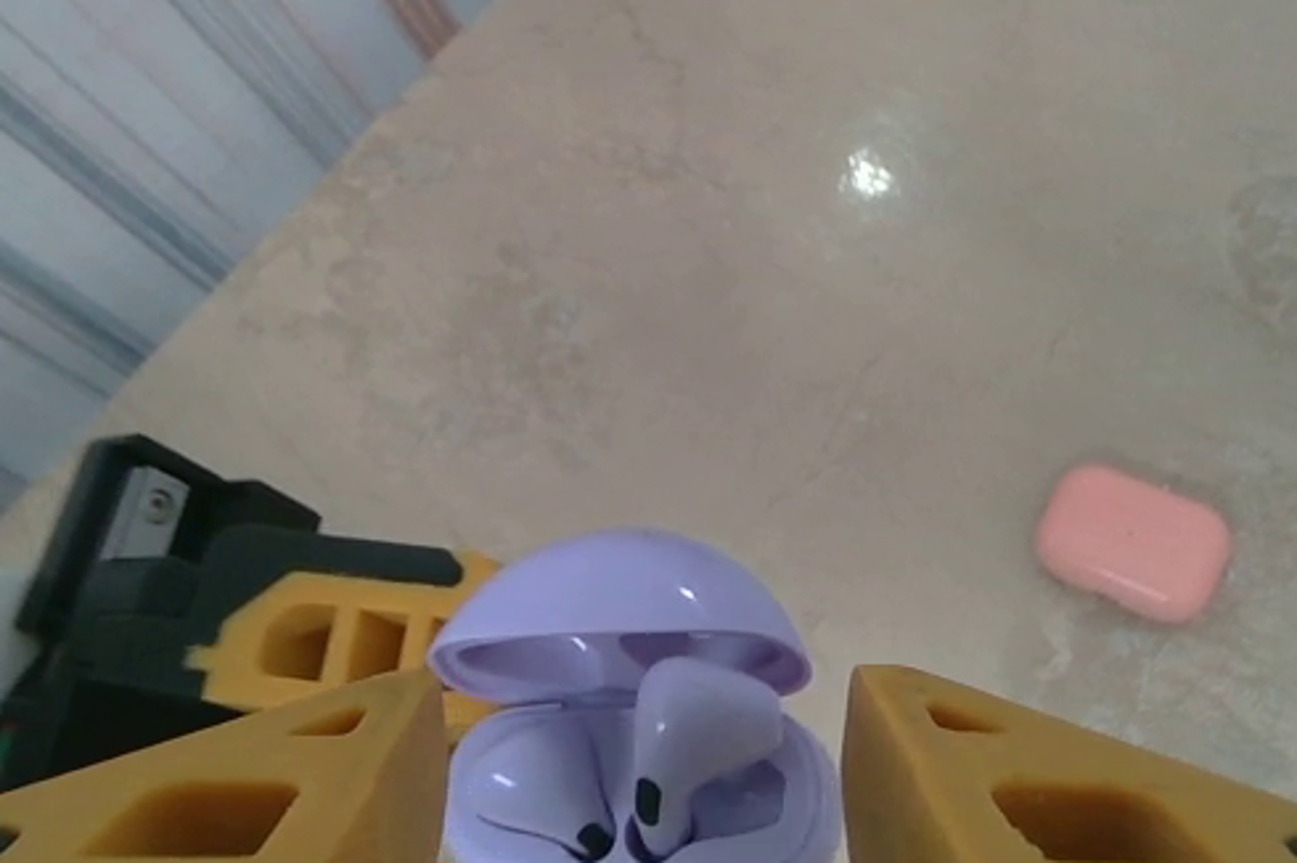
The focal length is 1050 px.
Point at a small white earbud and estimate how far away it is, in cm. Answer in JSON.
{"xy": [536, 784], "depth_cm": 12.1}
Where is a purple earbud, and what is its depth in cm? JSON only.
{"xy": [708, 718], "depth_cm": 11.6}
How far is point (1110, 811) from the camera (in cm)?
7.1
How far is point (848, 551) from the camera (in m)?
0.418
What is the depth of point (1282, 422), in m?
0.385
